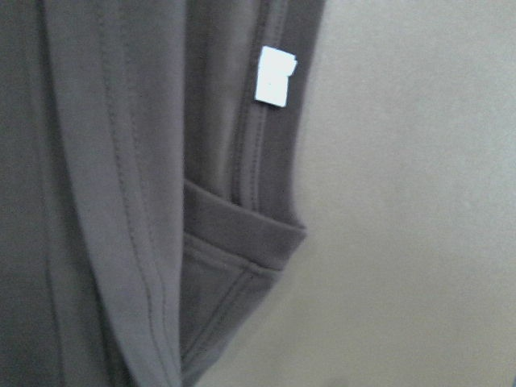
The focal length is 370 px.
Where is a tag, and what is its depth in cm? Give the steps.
Position in the image: (276, 64)
Edges: (266, 103), (280, 50)
Apparent size = √((280 − 266)² + (103 − 50)²) = 55 px
Real size ≈ 1.9 cm
Distance from the camera = focal length × real size / apparent size = 370 × 1.9 / 55 = 12.8 cm
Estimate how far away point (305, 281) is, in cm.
15.5
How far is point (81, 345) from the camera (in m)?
0.136
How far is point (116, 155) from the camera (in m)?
0.125
